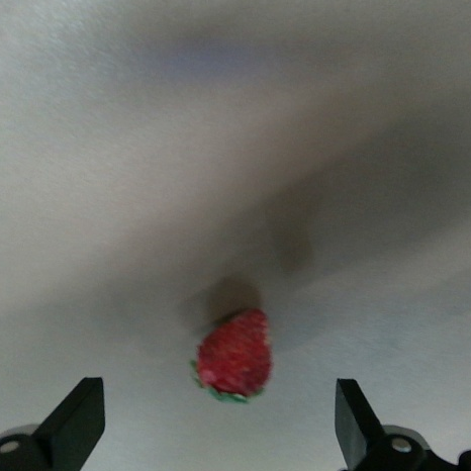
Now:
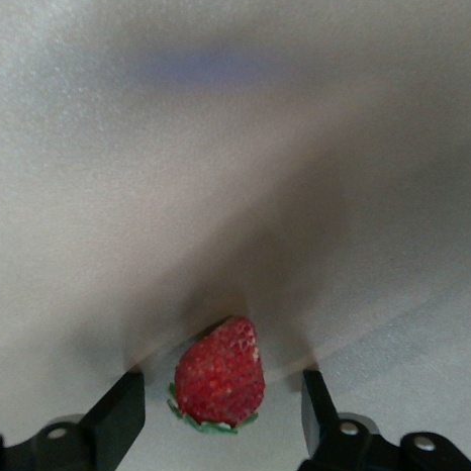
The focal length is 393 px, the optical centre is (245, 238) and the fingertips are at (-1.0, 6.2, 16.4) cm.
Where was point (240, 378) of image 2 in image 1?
[256, 359]
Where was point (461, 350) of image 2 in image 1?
[428, 348]
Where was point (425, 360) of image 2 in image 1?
[399, 354]
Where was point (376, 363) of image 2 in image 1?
[360, 354]
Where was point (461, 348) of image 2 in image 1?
[428, 346]
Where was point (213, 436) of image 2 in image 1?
[230, 404]
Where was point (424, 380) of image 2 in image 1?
[396, 370]
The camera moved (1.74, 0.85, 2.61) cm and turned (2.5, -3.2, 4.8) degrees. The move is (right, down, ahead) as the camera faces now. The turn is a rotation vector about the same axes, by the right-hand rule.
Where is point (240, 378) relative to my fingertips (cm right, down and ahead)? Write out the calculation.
In image 1: (256, 359)
Lens distortion: small
Without the rotation = (256, 359) rotated by (-2.5, 3.2, -4.8) degrees = (289, 376)
Parallax in x = 289 - 240 = 49 px
Pixels from centre = 289 - 245 = 44 px
Depth = (focal length * move right - pixels from centre * move ahead) / parallax = (393 * 1.74 - 44 * 2.61) / 49 = (683.82 - 114.84) / 49 = 568.98 / 49 = 11.6 cm
Right of the camera = (x - centre x) * depth / focal length = (240 - 245) * 11.6 / 393 = -0.1 cm
Down from the camera = (y - centre y) * depth / focal length = (378 - 238) * 11.6 / 393 = 4.1 cm
From the fingertips = (right, down, depth) - fingertips = (-0.1, 4.1, 11.6) - (-1.0, 6.2, 16.4) = (0.9, -2.1, -4.8) cm
Between the fingers? no
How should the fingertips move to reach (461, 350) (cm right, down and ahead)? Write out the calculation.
In image 1: (428, 348)
Lens distortion: small
Without the rotation = (428, 348) rotated by (-2.5, 3.2, -4.8) degrees = (468, 353)
Parallax in x = 468 - 461 = 7 px, too small to triangulate
Depth by eye ≈ 14.5 cm
Right of the camera = (x - centre x) * depth / focal length = (461 - 245) * 14.5 / 393 = 8.0 cm
Down from the camera = (y - centre y) * depth / focal length = (350 - 238) * 14.5 / 393 = 4.1 cm
From the fingertips = (right, down, depth) - fingertips = (8.0, 4.1, 14.5) - (-1.0, 6.2, 16.4) = (9.0, -2.1, -1.9) cm
Between the fingers? no
